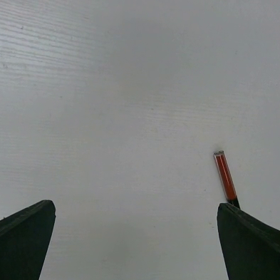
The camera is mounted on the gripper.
I need to move sideways to line up with the red-and-black pencil @ (x=225, y=176), and the move is 10.9 cm to the right.
In the pointing direction, the distance still to close between the jaws and the red-and-black pencil @ (x=225, y=176) is 14.5 cm.
